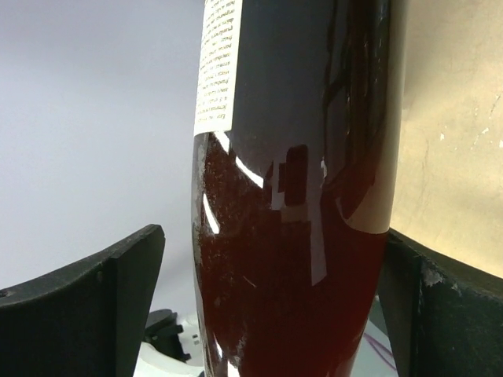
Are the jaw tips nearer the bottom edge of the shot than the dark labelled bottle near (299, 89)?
Yes
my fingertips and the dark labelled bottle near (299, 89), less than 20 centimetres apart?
Yes
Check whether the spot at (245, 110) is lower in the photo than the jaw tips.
No
